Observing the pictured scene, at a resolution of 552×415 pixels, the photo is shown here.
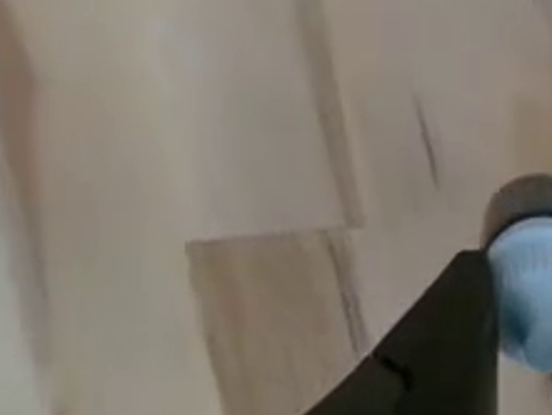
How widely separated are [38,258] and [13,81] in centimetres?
4.0

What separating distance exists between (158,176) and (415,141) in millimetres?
58

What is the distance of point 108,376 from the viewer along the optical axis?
201 mm

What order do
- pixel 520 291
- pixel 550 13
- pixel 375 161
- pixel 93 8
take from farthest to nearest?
pixel 93 8
pixel 375 161
pixel 550 13
pixel 520 291

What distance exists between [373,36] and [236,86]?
3.2 cm

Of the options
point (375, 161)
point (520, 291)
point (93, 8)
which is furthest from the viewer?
point (93, 8)

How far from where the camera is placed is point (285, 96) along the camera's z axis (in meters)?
0.17

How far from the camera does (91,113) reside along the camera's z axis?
0.19 metres

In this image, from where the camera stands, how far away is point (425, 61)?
15.1cm

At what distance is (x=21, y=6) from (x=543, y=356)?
5.60 inches

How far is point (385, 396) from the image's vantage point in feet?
0.22

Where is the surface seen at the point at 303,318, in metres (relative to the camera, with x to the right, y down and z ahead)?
(0.006, 0.023, 0.175)

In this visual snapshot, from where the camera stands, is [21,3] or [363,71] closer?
[363,71]

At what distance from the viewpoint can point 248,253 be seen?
0.583ft

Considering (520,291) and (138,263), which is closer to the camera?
(520,291)

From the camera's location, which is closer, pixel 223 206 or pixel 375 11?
pixel 375 11

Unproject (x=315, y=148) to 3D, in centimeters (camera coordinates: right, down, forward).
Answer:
(0.8, -1.2, 16.6)

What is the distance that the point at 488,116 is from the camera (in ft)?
0.49

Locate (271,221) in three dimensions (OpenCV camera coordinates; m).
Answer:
(0.000, 0.003, 0.174)

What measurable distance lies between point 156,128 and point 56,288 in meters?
0.05

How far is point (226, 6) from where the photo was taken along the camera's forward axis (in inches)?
6.61

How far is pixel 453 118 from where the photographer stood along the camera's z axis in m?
0.15

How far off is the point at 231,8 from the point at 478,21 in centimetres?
5.1
